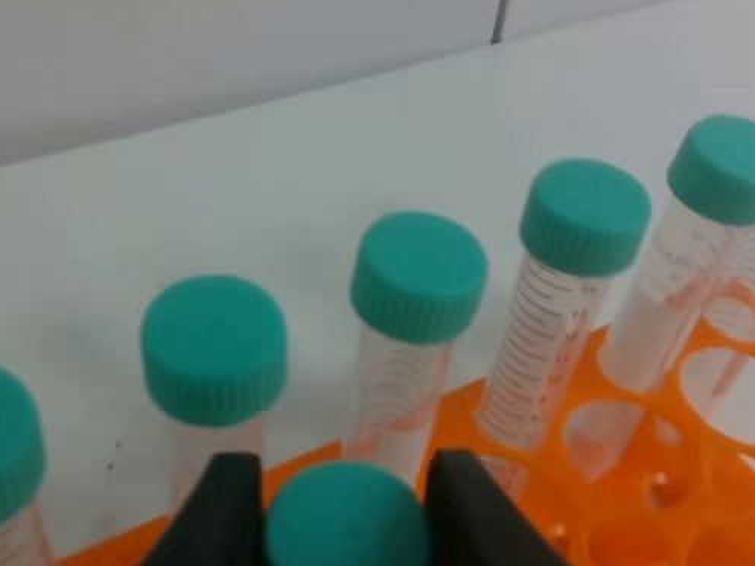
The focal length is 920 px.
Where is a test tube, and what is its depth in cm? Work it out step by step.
Pixel: (344, 545)
Endpoints: (267, 557), (428, 557)
Span in pixels = 428 - 267 = 161 px
Actual span ~ 1.8 cm
Distance = focal length * actual span / span in pixels = 920 * 1.8 / 161 = 10.3 cm
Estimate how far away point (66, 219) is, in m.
0.367
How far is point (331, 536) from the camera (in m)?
0.103
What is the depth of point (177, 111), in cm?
41.3
